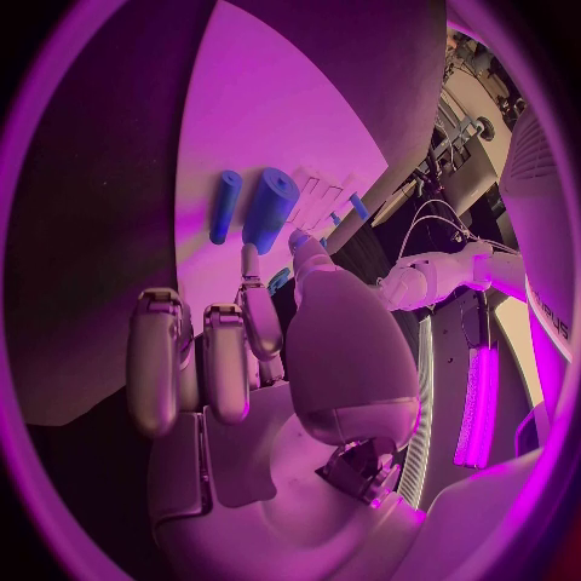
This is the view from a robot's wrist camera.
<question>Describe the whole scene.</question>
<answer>A robot hand with rounded, jointed fingers reaches toward a pale surface where blue cylinders of different thicknesses and a white slotted object can be seen. Another light-coloured robot arm and some cables are on the right, with cluttered equipment in the background. Everything is tinted by purple-pink light and seen through a round, wide-angle lens.</answer>
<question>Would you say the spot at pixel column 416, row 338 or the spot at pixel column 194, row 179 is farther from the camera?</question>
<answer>The spot at pixel column 416, row 338 is further.</answer>
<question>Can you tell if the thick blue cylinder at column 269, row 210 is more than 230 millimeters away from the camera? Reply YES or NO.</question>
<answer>NO</answer>
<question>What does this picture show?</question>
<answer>A fisheye view of a robot hand reaching toward blue cylinders on a pale surface under purple light.</answer>
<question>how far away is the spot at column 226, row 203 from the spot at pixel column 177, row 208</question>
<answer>Looks like 34 millimeters.</answer>
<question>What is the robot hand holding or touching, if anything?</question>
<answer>Possibly touching the thick blue cylinder</answer>
